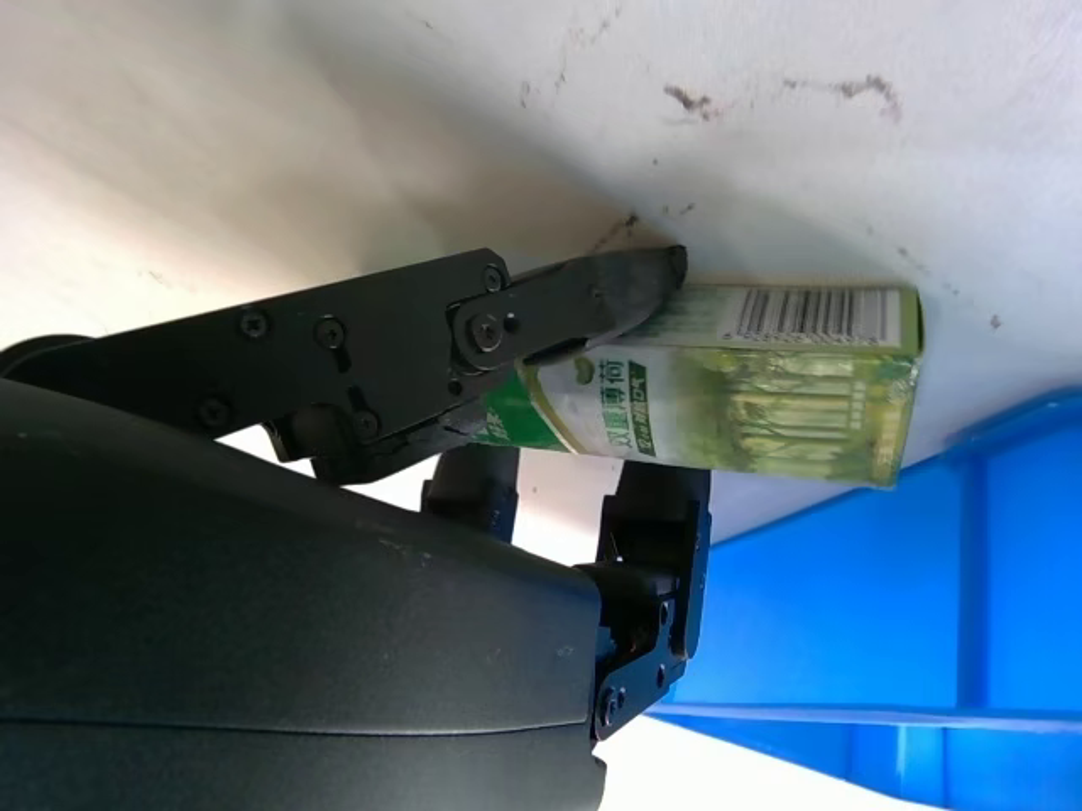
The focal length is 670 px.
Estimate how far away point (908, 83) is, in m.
0.10
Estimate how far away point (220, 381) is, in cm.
7.3
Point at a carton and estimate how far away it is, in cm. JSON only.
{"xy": [744, 381], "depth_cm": 13.0}
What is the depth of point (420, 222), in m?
0.15
